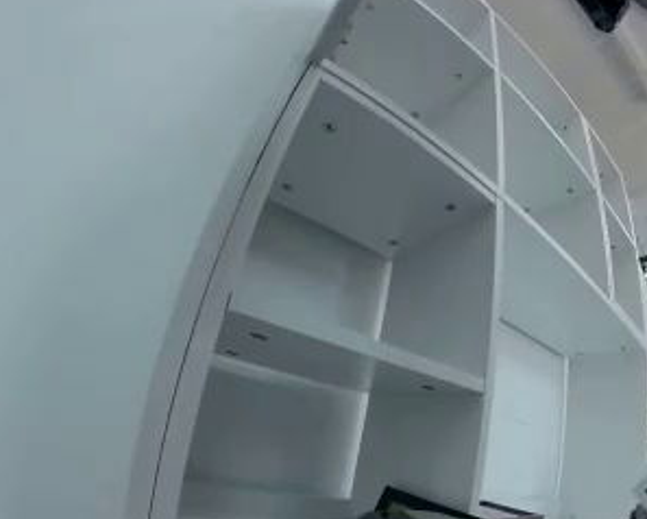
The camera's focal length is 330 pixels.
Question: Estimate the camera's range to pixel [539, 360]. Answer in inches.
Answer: 29.0 inches

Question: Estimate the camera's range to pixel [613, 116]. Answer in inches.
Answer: 163.3 inches

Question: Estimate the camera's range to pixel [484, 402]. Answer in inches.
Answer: 10.9 inches

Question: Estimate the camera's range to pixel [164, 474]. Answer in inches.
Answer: 6.3 inches

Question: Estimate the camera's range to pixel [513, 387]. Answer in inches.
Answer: 25.8 inches

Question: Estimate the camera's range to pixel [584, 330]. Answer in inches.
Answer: 24.7 inches

